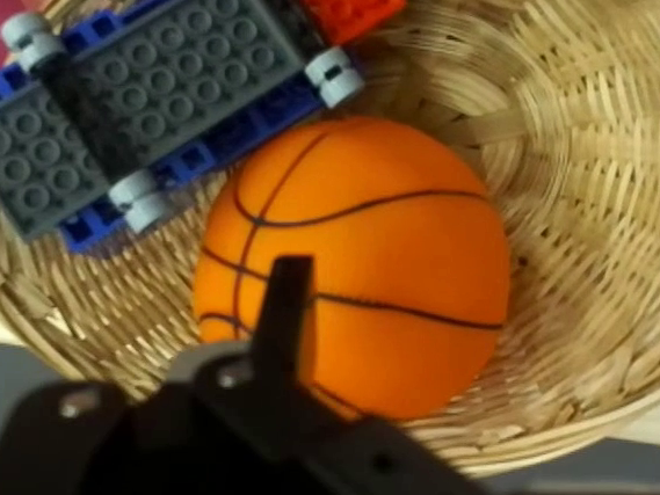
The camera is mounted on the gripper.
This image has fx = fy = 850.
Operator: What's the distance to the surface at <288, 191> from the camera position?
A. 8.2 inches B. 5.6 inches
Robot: A
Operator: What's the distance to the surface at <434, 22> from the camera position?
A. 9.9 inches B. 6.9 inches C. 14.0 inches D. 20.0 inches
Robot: A
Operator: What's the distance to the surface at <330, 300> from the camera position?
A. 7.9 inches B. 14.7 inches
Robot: A
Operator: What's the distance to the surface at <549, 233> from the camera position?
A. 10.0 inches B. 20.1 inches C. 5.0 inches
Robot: A
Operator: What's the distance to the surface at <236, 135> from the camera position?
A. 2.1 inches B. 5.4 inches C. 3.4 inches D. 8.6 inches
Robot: D
